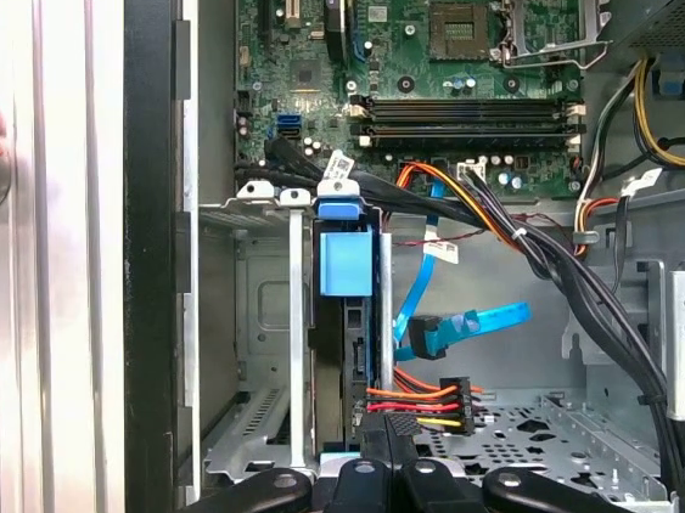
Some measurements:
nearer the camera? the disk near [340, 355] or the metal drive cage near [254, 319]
disk

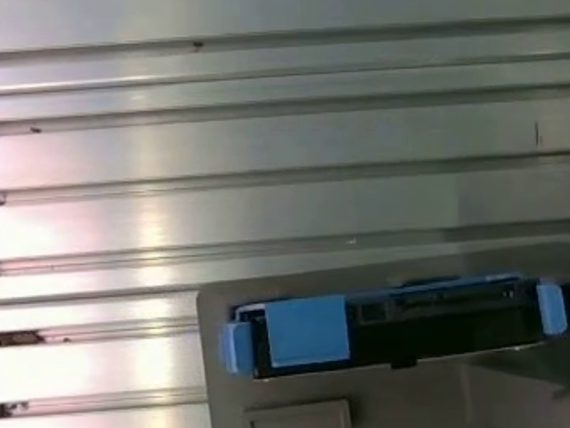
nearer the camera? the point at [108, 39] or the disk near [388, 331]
disk near [388, 331]

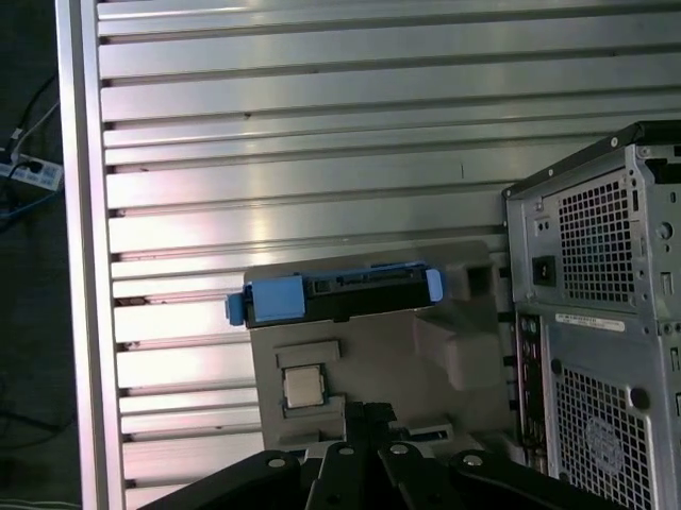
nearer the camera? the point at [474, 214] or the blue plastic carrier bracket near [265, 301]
blue plastic carrier bracket near [265, 301]

